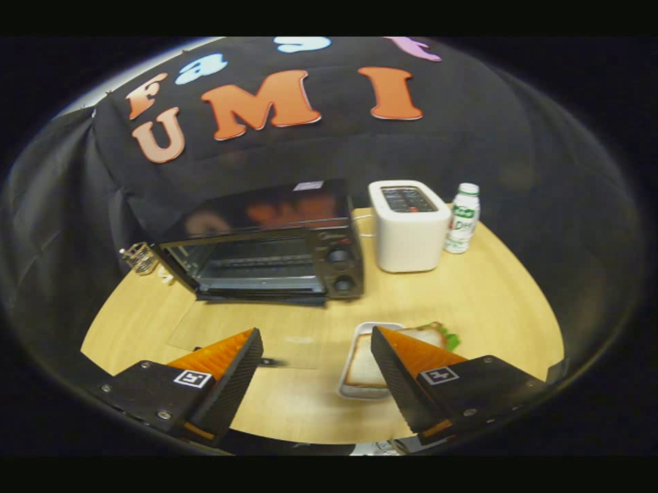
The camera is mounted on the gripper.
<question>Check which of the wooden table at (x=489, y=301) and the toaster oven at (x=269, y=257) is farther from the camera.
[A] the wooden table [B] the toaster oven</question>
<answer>B</answer>
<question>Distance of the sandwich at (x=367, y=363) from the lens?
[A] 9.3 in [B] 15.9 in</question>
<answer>A</answer>
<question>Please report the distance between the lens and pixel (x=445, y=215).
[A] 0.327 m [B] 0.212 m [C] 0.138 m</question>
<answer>A</answer>
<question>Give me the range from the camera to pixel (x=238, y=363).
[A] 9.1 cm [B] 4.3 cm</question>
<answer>A</answer>
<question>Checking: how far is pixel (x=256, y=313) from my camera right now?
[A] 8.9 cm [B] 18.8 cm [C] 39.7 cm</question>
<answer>C</answer>
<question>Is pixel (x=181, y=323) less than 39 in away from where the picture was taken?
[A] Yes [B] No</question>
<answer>A</answer>
